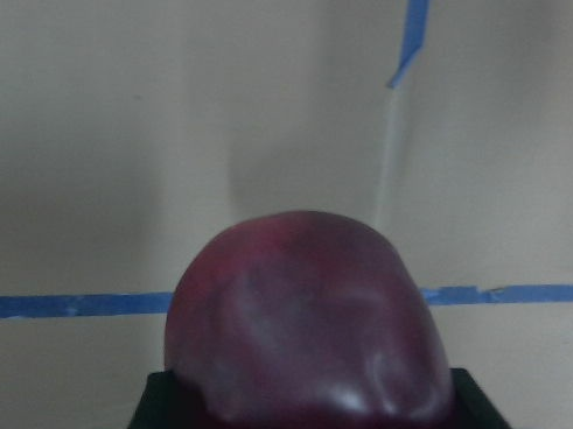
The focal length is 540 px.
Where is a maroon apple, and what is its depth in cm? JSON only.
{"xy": [306, 358], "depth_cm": 13.8}
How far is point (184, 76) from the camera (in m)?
0.217
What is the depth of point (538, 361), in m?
0.289
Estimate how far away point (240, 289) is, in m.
0.152
